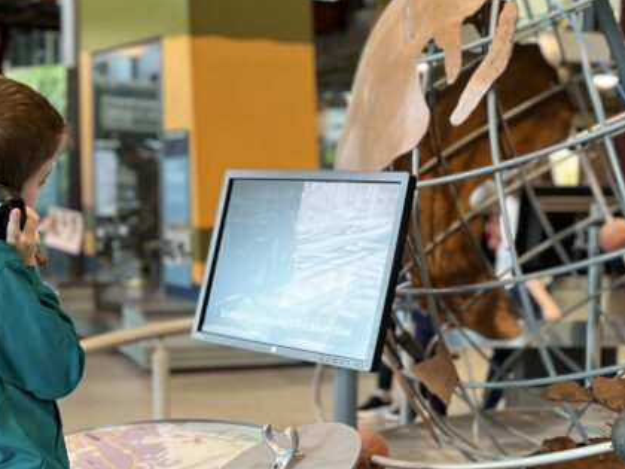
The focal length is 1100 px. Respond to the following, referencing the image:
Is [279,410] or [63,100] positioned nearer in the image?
[279,410]

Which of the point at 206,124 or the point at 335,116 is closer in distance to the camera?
the point at 206,124

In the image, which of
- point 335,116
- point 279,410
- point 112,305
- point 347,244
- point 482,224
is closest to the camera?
point 347,244

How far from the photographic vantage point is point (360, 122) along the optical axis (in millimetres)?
2062

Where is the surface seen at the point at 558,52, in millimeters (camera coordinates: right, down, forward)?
(664, -489, 2950)

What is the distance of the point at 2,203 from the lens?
1.48 m

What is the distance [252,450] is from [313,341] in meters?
0.26

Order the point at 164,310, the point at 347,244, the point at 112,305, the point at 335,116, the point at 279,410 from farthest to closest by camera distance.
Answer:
the point at 335,116
the point at 112,305
the point at 164,310
the point at 279,410
the point at 347,244

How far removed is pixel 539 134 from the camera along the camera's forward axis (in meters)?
3.11

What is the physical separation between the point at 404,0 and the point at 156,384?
1528 mm

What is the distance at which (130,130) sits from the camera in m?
7.31

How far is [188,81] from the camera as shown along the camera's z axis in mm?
6569

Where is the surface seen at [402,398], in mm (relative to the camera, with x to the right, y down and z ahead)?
(323, 587, 3913)

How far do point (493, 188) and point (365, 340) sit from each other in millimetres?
2362

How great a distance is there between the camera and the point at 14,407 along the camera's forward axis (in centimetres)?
148

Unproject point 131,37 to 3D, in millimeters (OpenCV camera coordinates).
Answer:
(-1110, -1218, 7169)

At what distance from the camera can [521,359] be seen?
4.64 meters

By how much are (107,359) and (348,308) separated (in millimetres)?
5383

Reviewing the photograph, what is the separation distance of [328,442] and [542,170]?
235 centimetres

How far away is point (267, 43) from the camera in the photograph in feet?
22.4

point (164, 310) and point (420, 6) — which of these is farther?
point (164, 310)

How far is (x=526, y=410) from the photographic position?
10.2 feet

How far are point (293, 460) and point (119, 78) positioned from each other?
20.0 ft
